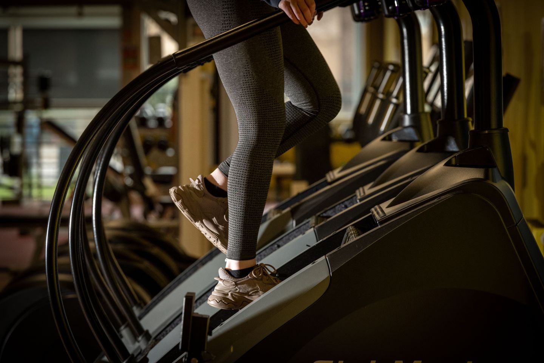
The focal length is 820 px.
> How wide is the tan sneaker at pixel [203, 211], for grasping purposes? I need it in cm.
11.2
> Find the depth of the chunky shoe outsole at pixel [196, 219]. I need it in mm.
2126
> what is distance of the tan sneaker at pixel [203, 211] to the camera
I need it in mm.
2147
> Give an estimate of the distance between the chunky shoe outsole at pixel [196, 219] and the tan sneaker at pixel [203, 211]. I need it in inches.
1.4
